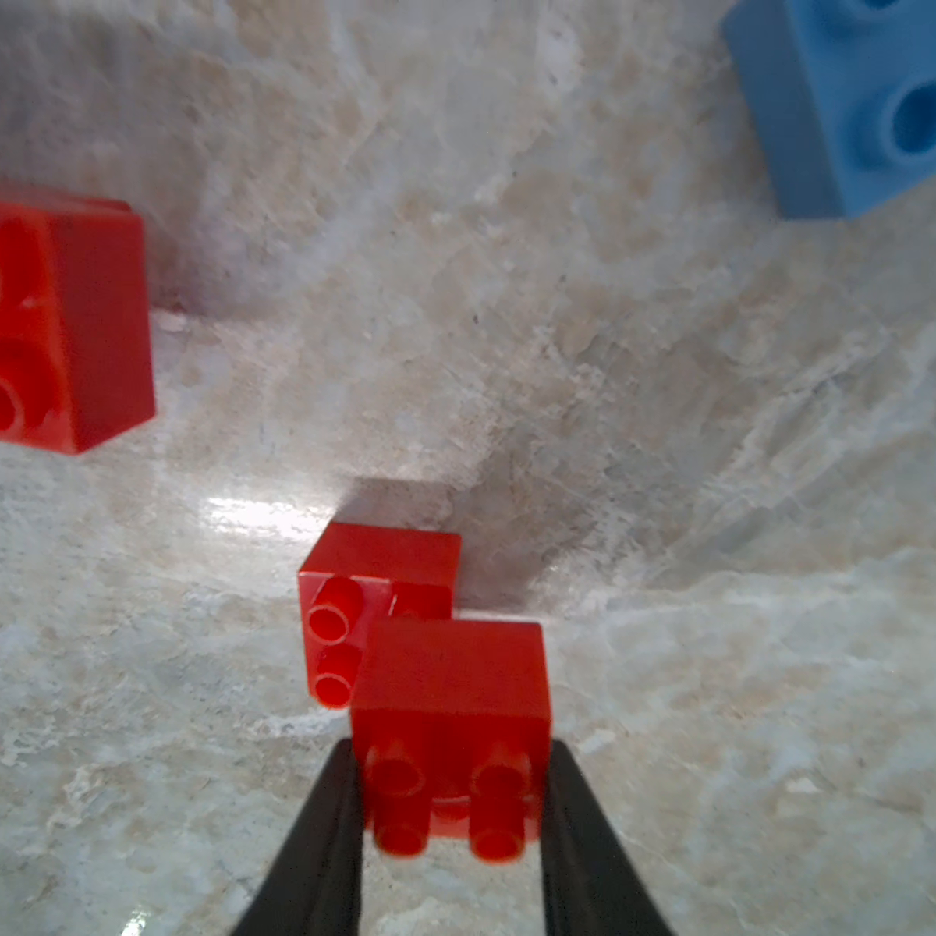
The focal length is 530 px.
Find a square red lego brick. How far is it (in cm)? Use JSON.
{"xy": [452, 719], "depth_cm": 7.9}
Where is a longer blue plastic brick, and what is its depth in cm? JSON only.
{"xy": [884, 86], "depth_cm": 6.6}
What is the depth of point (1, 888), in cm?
19.8
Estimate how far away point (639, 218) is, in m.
0.093
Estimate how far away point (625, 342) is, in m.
0.101
